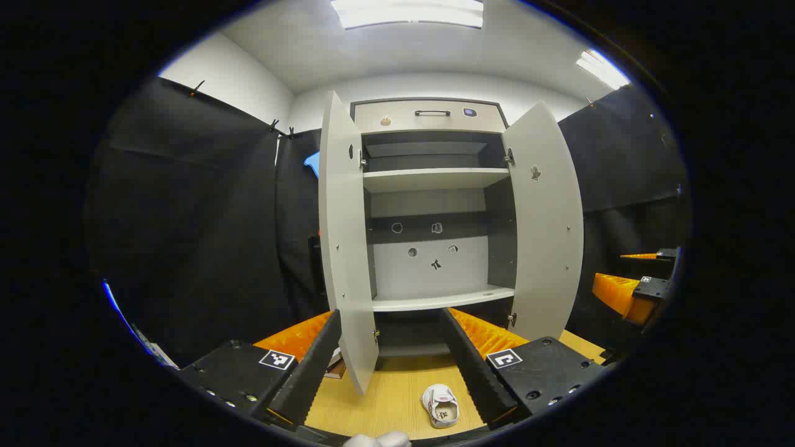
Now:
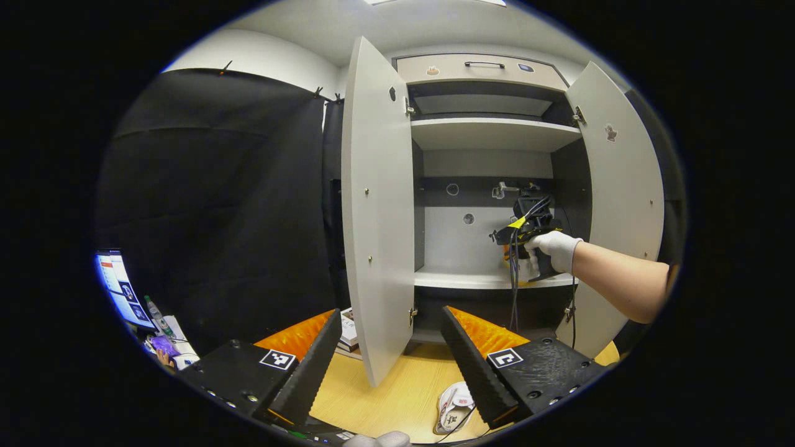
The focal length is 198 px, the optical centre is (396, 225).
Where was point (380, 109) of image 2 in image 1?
[344, 172]
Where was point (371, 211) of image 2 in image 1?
[343, 260]
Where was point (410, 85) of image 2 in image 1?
[364, 136]
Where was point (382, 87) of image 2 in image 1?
[346, 149]
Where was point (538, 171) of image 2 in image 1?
[472, 206]
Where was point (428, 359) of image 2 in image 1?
[398, 371]
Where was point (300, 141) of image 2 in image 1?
[255, 176]
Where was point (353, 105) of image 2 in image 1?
[328, 177]
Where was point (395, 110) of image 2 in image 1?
[353, 164]
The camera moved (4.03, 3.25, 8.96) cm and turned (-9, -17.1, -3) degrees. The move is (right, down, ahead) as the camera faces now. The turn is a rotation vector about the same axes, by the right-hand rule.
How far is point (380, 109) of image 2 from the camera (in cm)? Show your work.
Match in image 1: (344, 172)
Lens distortion: too large to triangulate
Estimated depth ≈ 26.5 cm
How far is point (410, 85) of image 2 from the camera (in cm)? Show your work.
Match in image 1: (364, 136)
Lens distortion: too large to triangulate
Estimated depth ≈ 41.3 cm
